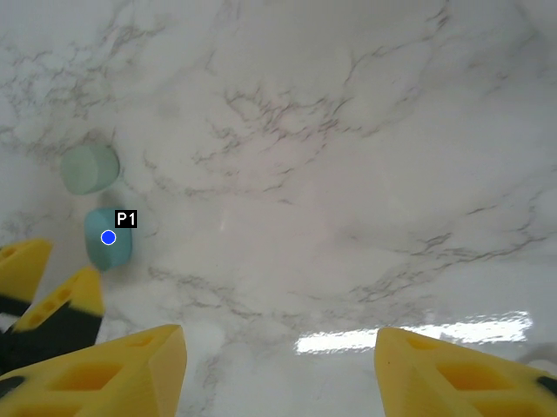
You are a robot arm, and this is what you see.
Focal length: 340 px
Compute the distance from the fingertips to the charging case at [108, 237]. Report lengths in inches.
10.2 inches
